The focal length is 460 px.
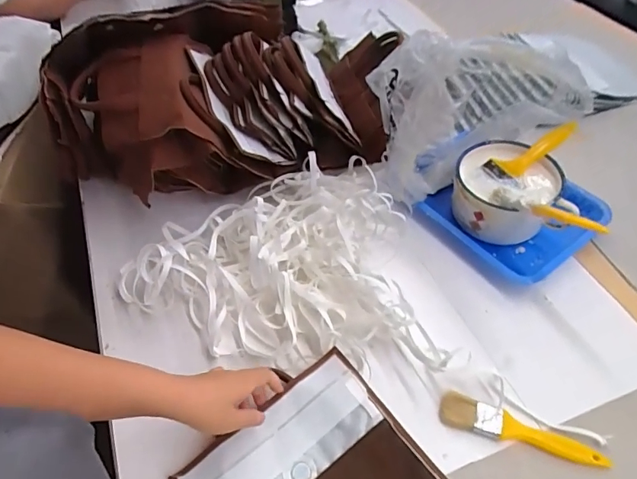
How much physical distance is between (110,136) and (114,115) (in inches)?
1.41

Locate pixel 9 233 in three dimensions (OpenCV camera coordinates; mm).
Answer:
(-579, -11, 859)

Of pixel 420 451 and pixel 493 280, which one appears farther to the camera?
pixel 493 280

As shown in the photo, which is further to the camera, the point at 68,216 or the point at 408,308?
the point at 68,216

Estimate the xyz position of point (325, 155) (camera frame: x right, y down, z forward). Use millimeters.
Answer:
(12, -143, 784)

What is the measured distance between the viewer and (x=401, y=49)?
0.627 meters

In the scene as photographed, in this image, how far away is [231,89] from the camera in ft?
2.402

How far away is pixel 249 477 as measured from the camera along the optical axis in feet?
1.602

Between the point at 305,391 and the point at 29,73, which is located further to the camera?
the point at 29,73

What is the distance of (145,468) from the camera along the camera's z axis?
0.503m

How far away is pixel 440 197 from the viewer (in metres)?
0.737

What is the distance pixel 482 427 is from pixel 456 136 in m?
0.468

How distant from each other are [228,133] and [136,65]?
0.603 ft

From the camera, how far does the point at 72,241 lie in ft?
3.666

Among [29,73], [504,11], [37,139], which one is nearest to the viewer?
[29,73]

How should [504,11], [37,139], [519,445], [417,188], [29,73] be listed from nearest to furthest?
[519,445]
[417,188]
[29,73]
[37,139]
[504,11]

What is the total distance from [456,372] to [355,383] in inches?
4.81

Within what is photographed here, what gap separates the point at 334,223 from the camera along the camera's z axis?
616mm

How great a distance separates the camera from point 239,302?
0.622m

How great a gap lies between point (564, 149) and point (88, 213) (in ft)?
2.993

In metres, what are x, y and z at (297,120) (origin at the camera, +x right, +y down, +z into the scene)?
(-0.033, -0.184, 0.712)

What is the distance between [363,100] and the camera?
0.805 meters

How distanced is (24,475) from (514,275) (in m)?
0.607
